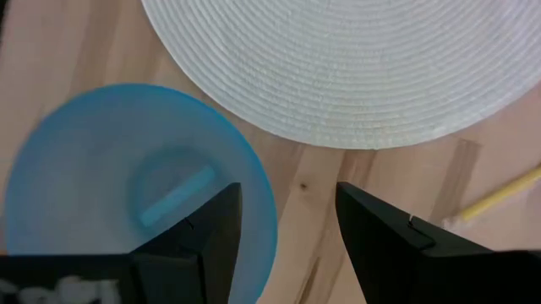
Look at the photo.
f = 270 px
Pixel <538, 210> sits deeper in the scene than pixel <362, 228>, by 0.125 m.
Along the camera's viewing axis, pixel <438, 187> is 0.219 m out.
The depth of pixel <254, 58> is 0.222 m.
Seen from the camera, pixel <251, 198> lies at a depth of 0.229 m.
